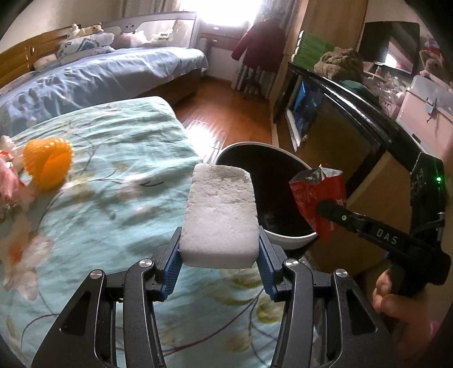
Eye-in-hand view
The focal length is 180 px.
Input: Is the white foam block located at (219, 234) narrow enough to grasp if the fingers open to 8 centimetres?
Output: yes
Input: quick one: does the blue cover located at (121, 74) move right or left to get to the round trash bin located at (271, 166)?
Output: right
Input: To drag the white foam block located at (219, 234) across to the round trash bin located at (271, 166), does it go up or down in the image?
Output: up
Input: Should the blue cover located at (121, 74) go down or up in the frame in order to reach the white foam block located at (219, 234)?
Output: down
